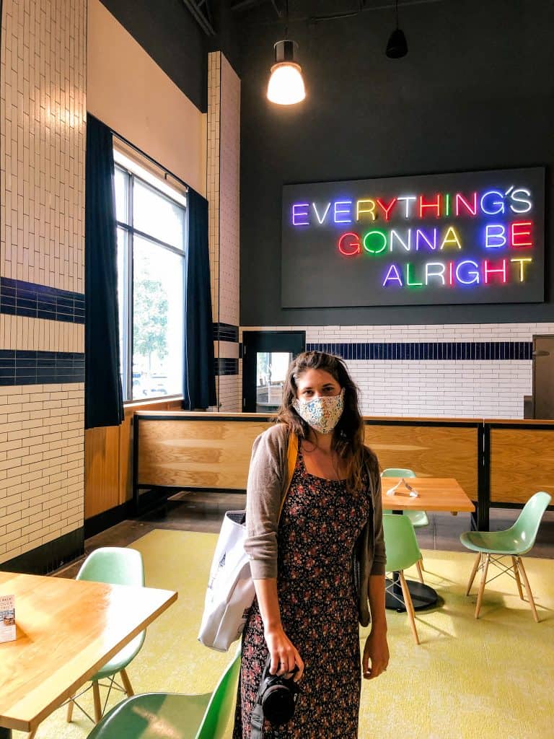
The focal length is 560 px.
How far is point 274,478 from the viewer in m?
1.53

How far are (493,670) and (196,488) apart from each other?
3474 millimetres

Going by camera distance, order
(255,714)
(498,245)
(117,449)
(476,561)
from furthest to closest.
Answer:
(498,245), (117,449), (476,561), (255,714)

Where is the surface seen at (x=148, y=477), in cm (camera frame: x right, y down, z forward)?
(-136, 114, 591)

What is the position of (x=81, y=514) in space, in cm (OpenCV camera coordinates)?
(-164, 122, 470)

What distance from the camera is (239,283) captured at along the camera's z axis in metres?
8.48

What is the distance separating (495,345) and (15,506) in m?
6.11

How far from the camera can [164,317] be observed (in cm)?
702

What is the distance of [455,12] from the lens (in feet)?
25.2

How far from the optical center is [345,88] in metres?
8.04

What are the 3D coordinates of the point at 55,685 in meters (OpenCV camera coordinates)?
(-0.56, 0.81, 1.42)

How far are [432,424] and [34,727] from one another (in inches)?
175

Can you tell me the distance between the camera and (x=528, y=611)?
11.9 feet

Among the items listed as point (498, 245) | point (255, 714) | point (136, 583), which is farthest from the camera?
point (498, 245)

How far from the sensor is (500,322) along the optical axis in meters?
7.50

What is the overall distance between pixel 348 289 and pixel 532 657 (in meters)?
5.63

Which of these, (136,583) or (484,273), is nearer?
(136,583)

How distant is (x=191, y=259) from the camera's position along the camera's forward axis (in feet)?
23.2

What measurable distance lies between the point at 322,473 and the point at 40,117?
3823 mm

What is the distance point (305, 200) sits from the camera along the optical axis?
811cm

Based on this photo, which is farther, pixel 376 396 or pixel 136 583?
pixel 376 396

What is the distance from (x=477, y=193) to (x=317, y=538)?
7.12 meters

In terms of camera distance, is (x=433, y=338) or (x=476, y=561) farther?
(x=433, y=338)
